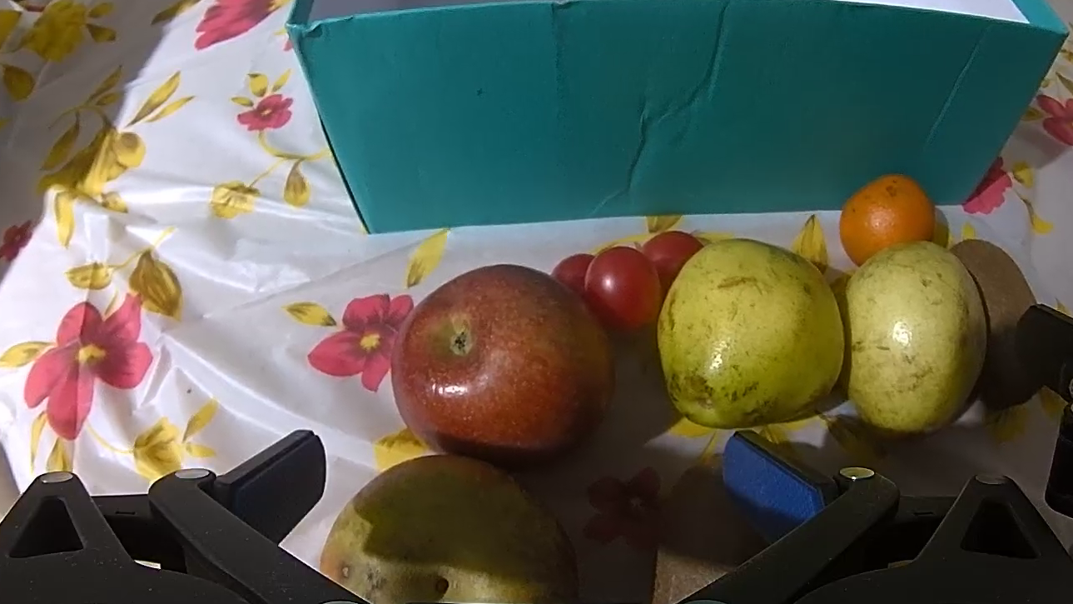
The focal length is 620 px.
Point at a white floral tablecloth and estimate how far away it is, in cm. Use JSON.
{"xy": [130, 268], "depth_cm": 24.9}
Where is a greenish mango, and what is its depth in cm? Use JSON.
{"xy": [450, 535], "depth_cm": 13.8}
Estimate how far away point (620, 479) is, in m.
0.195
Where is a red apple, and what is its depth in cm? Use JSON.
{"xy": [502, 363], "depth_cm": 16.2}
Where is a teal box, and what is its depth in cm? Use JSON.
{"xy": [603, 126], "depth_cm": 19.8}
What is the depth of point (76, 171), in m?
0.294
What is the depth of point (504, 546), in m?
0.137
